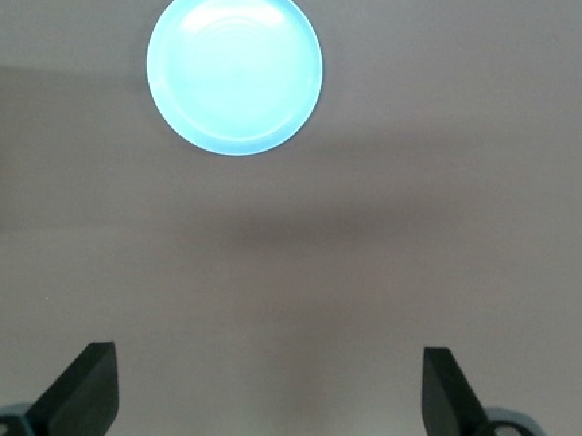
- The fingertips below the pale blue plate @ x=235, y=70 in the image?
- Yes
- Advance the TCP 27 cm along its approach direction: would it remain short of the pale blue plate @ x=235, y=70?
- Yes
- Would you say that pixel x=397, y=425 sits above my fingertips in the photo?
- No
